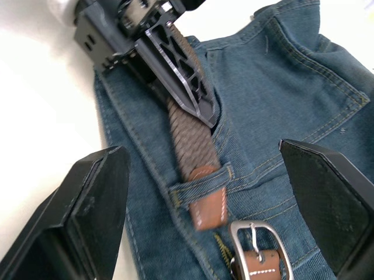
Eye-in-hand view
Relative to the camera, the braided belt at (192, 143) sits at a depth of 15.2cm.
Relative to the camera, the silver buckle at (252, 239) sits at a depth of 14.6cm.
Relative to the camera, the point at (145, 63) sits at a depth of 14.3cm.
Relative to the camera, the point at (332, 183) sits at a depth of 6.7cm.
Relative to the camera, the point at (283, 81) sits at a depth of 25.5cm.
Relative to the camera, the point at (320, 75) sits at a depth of 24.5cm.
